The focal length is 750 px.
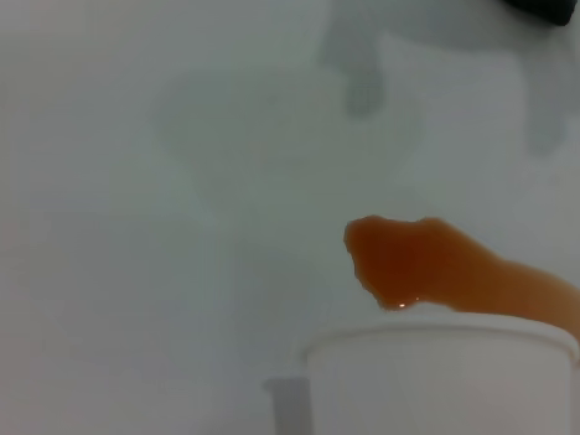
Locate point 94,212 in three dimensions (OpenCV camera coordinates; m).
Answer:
(-0.072, -0.002, 0.277)

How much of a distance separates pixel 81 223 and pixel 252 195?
0.064 m

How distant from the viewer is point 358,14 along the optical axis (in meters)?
0.326

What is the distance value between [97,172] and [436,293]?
0.133m

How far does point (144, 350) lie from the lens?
24.9 centimetres

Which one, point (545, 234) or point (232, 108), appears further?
point (232, 108)

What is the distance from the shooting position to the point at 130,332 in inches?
9.93

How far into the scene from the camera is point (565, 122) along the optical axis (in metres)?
0.294

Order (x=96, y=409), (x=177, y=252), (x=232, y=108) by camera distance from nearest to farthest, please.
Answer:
(x=96, y=409), (x=177, y=252), (x=232, y=108)

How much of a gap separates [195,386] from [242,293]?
36mm

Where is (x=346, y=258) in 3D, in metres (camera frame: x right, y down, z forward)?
(0.020, 0.014, 0.265)

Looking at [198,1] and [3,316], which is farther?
[198,1]

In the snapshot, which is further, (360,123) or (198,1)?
(198,1)

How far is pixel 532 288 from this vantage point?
0.258m

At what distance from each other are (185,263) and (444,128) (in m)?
0.113

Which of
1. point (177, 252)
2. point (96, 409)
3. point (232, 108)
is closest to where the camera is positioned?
point (96, 409)

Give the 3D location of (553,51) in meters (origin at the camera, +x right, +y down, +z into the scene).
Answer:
(0.107, -0.068, 0.313)

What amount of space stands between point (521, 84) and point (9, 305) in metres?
0.211

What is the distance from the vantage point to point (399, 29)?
321 millimetres

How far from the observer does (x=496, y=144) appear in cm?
28.9

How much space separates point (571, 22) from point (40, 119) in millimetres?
222

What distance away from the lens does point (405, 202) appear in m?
0.277

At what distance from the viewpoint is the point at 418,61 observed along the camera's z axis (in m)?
0.312
